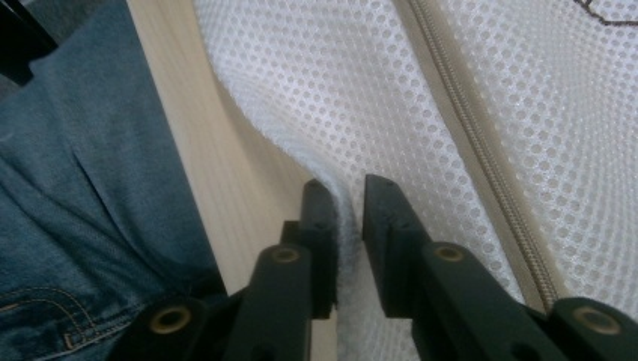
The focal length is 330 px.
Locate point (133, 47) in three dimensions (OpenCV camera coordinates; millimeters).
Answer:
(-116, -84, 204)

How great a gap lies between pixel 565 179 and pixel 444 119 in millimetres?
39

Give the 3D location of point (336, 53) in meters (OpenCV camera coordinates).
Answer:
(0.006, -0.042, 0.109)

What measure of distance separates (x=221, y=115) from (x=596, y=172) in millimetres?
133

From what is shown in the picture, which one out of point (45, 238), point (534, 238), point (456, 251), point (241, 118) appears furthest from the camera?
point (45, 238)

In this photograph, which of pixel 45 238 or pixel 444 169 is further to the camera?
pixel 45 238

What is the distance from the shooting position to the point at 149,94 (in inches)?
7.93

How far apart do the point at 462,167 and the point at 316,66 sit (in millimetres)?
57

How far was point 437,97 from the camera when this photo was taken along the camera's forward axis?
0.102 meters

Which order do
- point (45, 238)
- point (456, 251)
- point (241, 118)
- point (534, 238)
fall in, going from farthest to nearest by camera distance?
point (45, 238) > point (241, 118) > point (534, 238) > point (456, 251)

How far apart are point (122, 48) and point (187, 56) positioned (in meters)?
0.091

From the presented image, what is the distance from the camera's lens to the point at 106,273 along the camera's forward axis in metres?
0.193

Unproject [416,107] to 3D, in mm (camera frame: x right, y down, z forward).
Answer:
(31, -23, 102)

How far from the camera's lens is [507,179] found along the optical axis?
0.322 ft

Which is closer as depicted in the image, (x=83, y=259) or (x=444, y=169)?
(x=444, y=169)

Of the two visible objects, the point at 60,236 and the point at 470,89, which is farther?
the point at 60,236

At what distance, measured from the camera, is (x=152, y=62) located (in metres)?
0.148

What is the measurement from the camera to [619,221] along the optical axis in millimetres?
96

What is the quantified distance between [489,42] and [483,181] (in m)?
0.046

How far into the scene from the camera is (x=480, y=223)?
9.6 centimetres

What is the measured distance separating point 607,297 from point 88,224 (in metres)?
0.245

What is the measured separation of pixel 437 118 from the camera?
3.96 inches

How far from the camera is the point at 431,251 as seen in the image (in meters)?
0.069
